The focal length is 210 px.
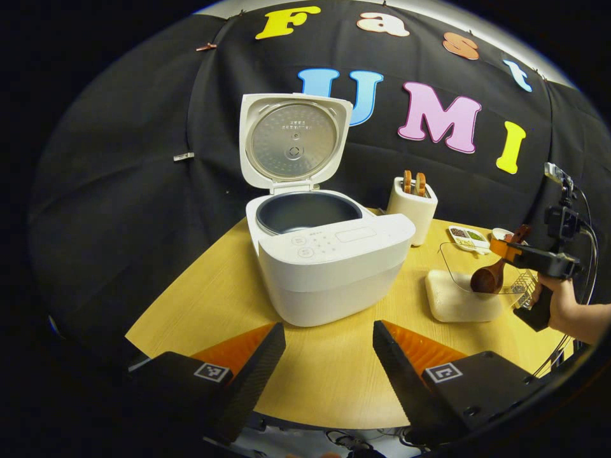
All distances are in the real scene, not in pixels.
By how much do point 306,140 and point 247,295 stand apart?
15.71 inches

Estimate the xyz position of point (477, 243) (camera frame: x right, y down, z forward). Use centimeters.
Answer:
(59.4, 5.6, 52.3)

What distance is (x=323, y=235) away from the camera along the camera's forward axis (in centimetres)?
25.1

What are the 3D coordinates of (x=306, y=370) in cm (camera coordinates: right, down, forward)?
(-0.6, 24.3, 23.9)

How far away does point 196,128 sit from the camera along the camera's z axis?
0.738 m

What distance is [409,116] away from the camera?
1.954ft

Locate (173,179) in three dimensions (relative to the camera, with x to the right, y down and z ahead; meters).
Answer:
(-0.594, -0.252, 0.745)

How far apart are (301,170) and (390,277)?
337 millimetres

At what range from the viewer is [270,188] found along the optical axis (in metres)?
0.468

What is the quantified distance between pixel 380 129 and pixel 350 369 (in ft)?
2.737

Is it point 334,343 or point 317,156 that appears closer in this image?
point 334,343

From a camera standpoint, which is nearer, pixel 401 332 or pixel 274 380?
pixel 401 332

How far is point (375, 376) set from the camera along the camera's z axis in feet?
0.716

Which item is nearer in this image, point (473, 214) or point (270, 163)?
point (270, 163)

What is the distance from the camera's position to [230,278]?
0.427 meters

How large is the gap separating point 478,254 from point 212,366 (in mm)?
749

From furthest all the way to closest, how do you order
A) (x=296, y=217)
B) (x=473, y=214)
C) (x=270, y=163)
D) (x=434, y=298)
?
1. (x=473, y=214)
2. (x=296, y=217)
3. (x=270, y=163)
4. (x=434, y=298)

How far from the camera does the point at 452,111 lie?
51.2cm

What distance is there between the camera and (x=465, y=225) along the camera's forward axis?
0.666m

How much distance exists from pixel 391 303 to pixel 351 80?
86.2cm

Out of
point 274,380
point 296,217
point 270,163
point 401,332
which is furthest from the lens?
point 296,217

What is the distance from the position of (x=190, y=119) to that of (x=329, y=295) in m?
0.990

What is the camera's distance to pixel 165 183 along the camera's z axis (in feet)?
2.341
